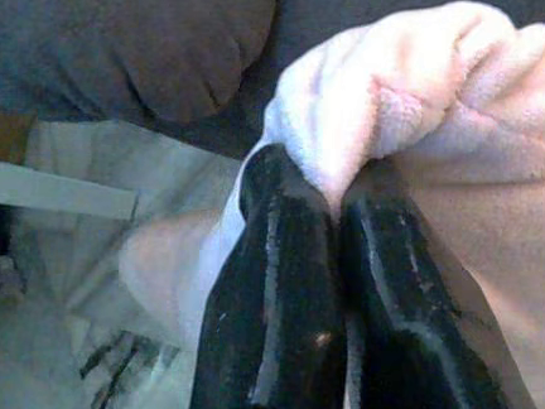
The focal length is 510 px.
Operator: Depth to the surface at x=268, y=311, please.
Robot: It's 59 millimetres away.
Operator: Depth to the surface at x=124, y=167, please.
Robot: It's 1000 millimetres away.
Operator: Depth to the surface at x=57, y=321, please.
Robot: It's 1048 millimetres away.
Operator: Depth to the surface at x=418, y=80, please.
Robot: It's 83 millimetres away.
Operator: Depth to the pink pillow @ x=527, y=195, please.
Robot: It's 96 millimetres away.
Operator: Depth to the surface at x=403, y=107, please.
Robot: It's 81 millimetres away.
